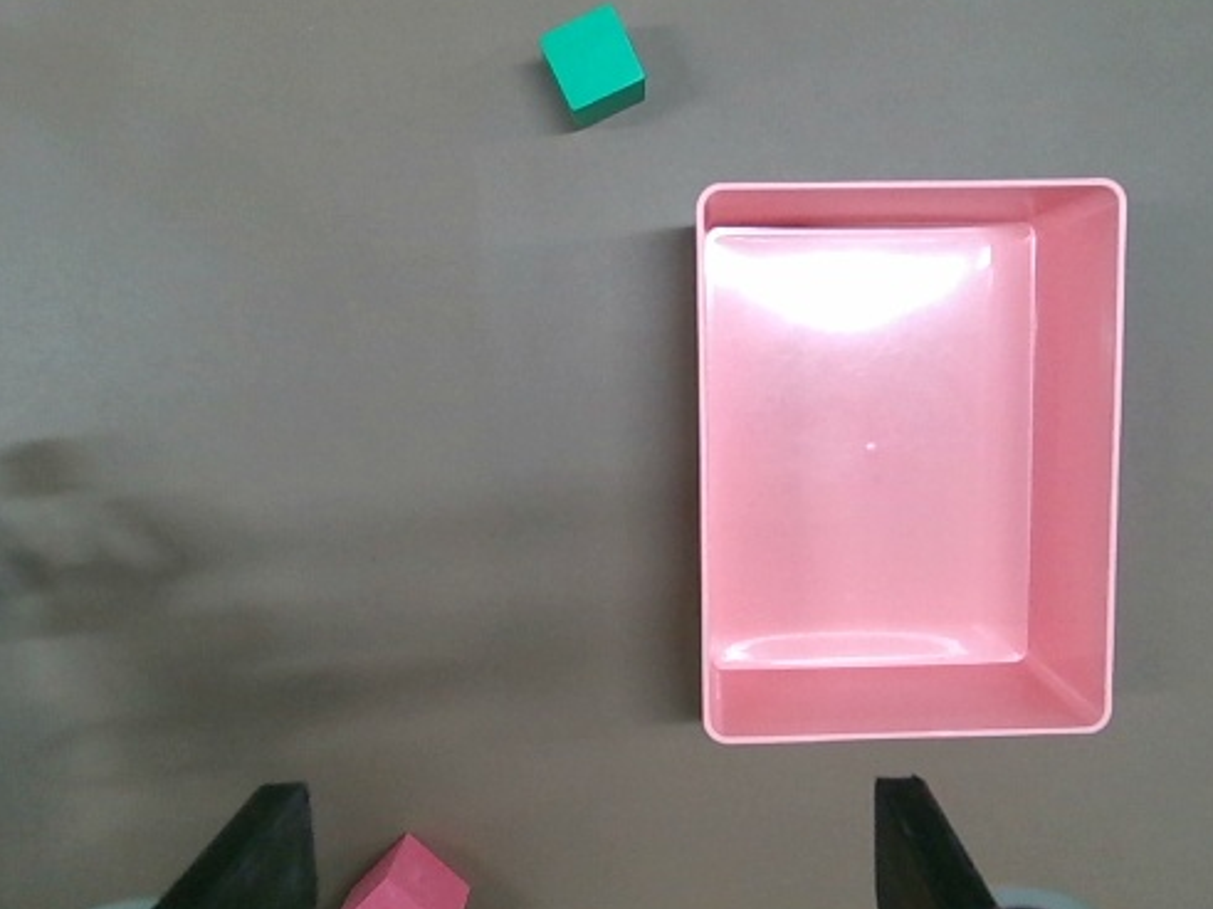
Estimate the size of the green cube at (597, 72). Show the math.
Physical size: about 5.9 cm
Opposite edges: (575, 21), (616, 113)
Apparent size = sqrt((616 - 575)^2 + (113 - 21)^2) = 101 px
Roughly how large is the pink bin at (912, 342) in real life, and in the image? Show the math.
Physical size: about 32.7 cm
Opposite edges: (911, 185), (917, 735)
Apparent size = sqrt((917 - 911)^2 + (735 - 185)^2) = 550 px
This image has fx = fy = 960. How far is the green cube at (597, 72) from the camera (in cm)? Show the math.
Depth = focal length * physical size / apparent size = 960 * 5.9 / 101 = 56.1 cm
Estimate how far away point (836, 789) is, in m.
0.671
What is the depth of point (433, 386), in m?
0.639
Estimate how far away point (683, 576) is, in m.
0.654
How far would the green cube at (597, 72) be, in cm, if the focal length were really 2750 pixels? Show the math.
Depth = focal length * physical size / apparent size = 2750 * 5.9 / 101 = 160.6 cm
